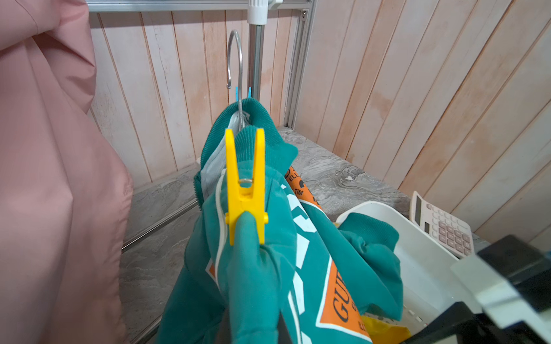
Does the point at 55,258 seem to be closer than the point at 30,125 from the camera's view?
Yes

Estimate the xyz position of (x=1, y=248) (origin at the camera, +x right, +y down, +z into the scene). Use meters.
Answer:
(-0.185, 0.048, 0.130)

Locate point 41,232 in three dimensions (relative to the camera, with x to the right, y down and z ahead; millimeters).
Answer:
(-186, 45, 157)

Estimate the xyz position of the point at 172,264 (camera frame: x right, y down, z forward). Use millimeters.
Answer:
(-197, 166, 399)

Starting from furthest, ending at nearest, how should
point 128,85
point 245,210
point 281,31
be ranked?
point 281,31
point 128,85
point 245,210

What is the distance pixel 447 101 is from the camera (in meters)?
0.58

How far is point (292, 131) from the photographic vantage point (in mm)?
849

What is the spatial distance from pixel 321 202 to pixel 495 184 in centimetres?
40.5

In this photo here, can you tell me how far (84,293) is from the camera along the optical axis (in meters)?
0.22

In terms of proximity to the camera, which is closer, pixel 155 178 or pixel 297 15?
pixel 155 178

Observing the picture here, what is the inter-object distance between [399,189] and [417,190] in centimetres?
4.7

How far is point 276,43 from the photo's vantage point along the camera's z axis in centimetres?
70.5

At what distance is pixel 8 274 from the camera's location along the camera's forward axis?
0.12m

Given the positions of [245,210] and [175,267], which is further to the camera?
[175,267]

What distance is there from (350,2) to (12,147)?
757mm

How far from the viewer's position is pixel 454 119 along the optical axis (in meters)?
0.58

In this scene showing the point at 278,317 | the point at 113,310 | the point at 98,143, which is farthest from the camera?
the point at 98,143

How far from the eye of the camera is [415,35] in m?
0.58

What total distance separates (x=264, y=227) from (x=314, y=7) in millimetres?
777

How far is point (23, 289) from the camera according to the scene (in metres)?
0.12

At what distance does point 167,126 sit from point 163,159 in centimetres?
8.5

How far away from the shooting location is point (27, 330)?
0.12m

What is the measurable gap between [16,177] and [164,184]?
0.40m
